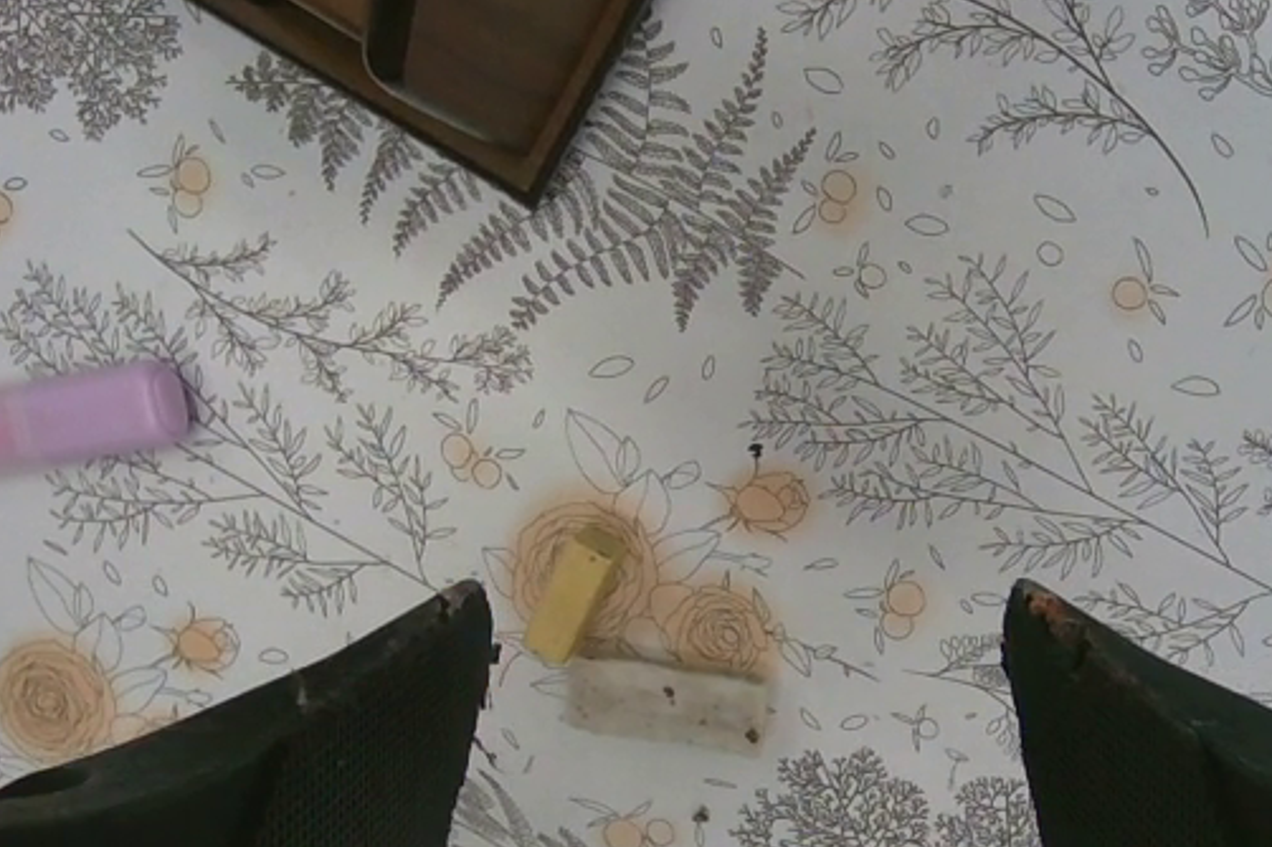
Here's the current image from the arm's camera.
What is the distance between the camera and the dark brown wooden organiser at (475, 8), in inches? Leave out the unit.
7.3
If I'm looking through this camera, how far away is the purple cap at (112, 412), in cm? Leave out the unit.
26.5
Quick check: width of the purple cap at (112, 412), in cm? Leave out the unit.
2.2
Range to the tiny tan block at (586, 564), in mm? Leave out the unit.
254
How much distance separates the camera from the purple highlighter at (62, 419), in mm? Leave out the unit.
267
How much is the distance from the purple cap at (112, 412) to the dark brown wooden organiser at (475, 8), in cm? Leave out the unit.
16.0
